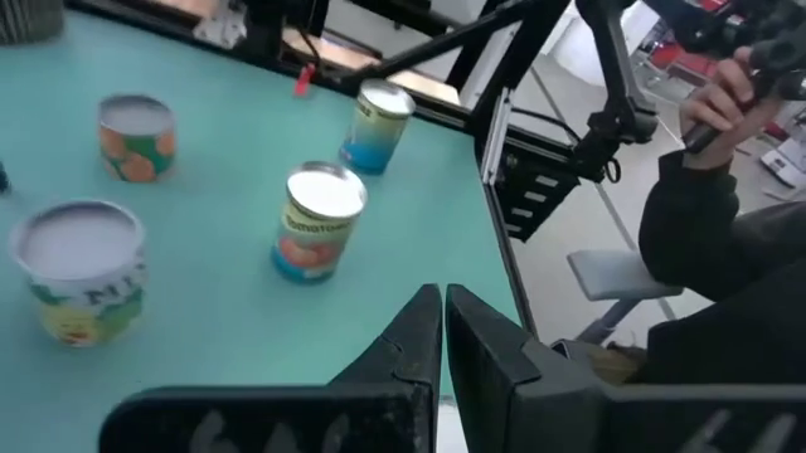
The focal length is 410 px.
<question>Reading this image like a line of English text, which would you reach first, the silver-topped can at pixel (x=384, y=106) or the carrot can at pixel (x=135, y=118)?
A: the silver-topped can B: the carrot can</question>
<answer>B</answer>
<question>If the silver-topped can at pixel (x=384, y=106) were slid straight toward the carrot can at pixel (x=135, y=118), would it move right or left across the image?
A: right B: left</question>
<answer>B</answer>
